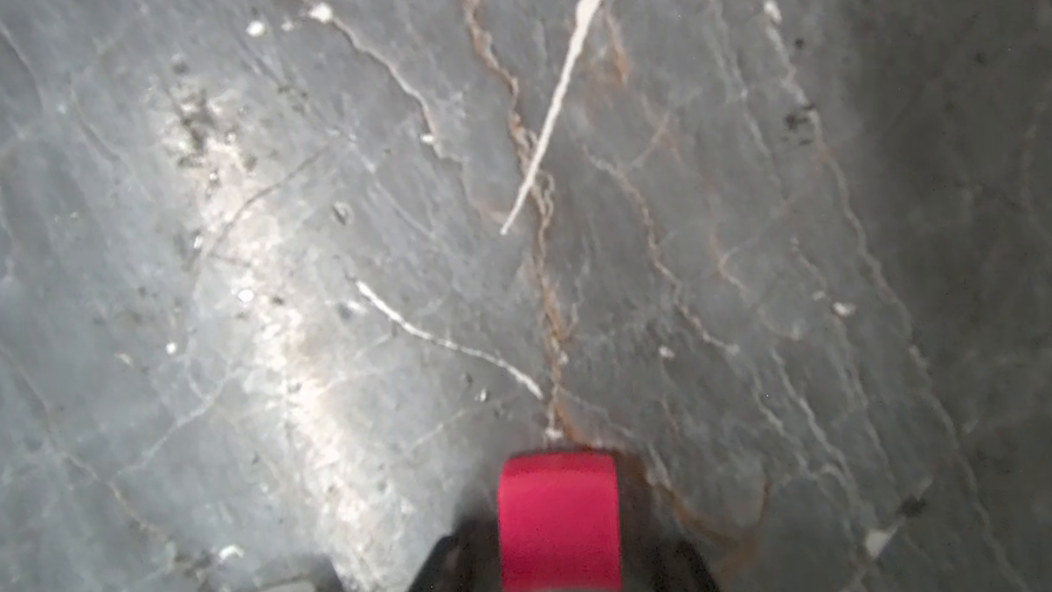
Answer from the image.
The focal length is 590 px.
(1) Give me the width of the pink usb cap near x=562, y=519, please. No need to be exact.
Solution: Around 2 cm across.
